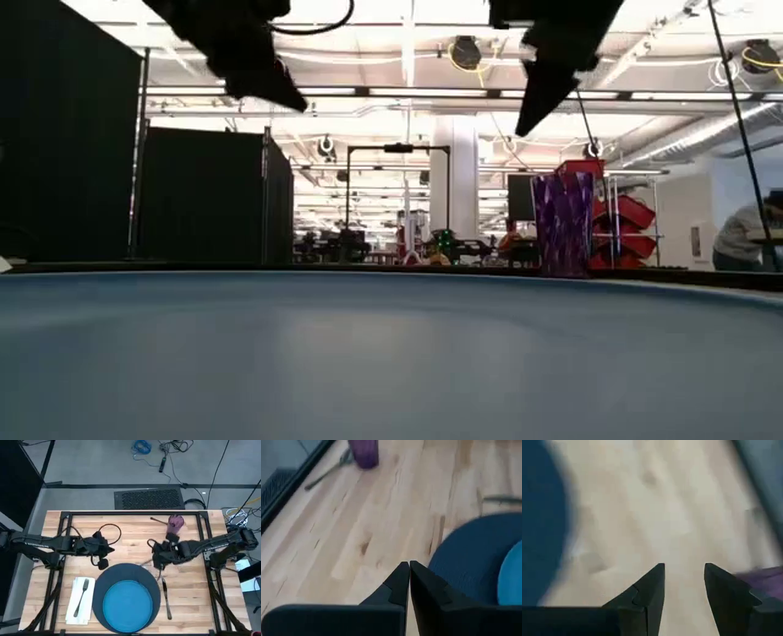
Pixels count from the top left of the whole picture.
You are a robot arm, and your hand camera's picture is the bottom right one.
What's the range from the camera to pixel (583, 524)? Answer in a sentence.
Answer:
The z-distance from the camera to pixel (583, 524) is 26.0 centimeters.
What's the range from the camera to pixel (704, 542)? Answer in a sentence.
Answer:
The z-distance from the camera to pixel (704, 542) is 32.7 centimeters.
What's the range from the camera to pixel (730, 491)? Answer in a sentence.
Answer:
The z-distance from the camera to pixel (730, 491) is 37.9 centimeters.
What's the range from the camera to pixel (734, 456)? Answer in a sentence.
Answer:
The z-distance from the camera to pixel (734, 456) is 40.5 centimeters.
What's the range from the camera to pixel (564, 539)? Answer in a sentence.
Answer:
The z-distance from the camera to pixel (564, 539) is 24.5 centimeters.
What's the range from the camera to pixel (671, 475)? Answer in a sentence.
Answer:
The z-distance from the camera to pixel (671, 475) is 33.1 centimeters.
